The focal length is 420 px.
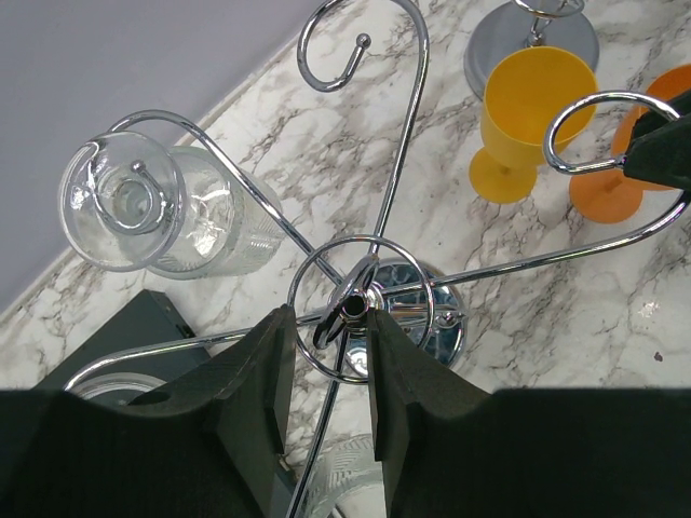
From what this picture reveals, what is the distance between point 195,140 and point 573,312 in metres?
0.506

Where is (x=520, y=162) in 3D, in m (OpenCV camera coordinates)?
(0.148, -0.088, 0.363)

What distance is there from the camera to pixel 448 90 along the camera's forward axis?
51.4 cm

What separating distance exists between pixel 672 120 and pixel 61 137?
1.744 ft

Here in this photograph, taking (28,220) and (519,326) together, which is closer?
(519,326)

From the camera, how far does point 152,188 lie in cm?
16.4

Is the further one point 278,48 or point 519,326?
point 278,48

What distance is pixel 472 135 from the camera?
499 millimetres

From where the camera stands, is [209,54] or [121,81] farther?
[209,54]

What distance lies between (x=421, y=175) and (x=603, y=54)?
0.255 m

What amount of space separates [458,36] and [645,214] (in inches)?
11.95

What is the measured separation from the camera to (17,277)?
1.808ft

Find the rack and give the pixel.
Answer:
(437, 318)

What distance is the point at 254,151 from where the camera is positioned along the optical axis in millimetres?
543

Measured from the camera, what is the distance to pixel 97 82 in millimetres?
438

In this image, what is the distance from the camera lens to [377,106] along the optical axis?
52.5cm

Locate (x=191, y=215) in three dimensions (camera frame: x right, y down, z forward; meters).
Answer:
(-0.067, -0.021, 0.179)

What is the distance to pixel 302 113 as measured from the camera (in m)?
0.541
